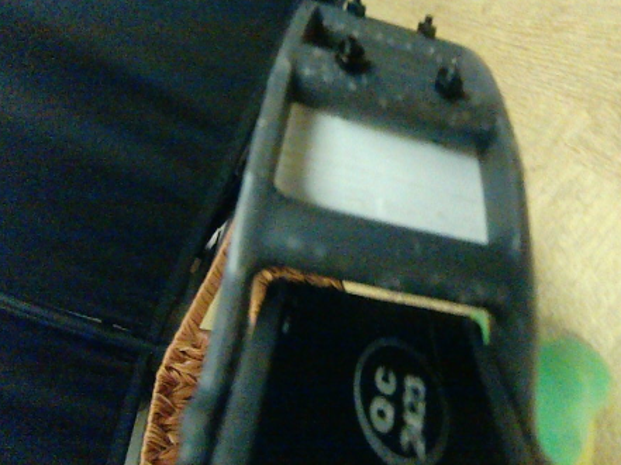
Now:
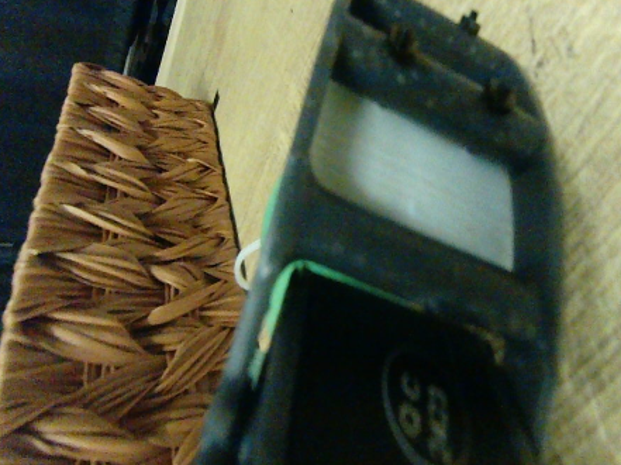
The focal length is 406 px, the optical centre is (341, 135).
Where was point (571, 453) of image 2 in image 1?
out of view
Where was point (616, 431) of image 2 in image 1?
out of view
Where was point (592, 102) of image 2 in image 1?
out of view
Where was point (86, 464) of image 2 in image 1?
out of view
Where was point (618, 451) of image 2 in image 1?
out of view
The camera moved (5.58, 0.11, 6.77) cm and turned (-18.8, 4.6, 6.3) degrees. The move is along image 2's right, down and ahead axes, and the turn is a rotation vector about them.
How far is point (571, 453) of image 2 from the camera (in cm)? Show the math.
Match in image 1: out of view, so can't triangulate
Depth by eye ≈ 6.7 cm
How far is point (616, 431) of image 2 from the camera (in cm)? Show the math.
Match in image 1: out of view, so can't triangulate
Depth by eye ≈ 6.3 cm
